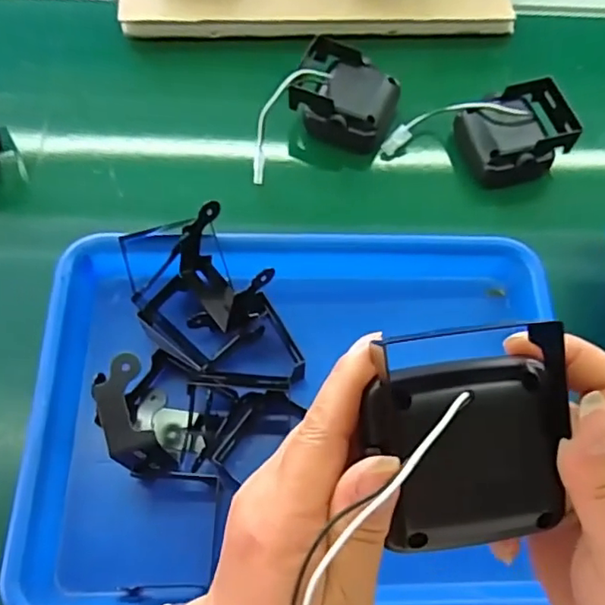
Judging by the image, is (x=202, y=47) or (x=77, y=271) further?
(x=202, y=47)

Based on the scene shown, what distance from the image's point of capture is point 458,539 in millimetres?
192

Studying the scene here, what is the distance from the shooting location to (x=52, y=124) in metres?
0.499

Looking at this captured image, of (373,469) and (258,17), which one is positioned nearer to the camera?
(373,469)

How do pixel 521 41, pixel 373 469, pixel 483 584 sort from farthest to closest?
pixel 521 41 → pixel 483 584 → pixel 373 469

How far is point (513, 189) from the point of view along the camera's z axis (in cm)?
50.2

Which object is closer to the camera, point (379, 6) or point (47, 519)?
point (47, 519)

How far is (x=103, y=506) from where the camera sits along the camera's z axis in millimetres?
332

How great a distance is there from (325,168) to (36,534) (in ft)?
1.157

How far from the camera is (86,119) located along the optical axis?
19.88 inches

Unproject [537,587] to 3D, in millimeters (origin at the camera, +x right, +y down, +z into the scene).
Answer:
(101, 123, 233)

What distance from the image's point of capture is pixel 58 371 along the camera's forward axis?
357 millimetres

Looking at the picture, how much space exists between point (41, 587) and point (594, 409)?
0.957 feet

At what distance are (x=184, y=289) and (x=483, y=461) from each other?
262 mm

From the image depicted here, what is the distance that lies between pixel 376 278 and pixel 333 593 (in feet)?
0.938

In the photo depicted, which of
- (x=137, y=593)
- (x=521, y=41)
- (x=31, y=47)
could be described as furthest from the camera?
(x=521, y=41)

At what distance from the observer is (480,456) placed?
0.636ft

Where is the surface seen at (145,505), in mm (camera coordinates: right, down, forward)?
(-94, 122, 337)

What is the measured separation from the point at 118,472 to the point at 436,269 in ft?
0.857

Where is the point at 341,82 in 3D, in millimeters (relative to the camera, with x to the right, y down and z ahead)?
(33, -179, 498)

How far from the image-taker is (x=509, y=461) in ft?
0.635

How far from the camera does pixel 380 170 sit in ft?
1.685

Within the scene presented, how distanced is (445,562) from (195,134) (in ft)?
1.296
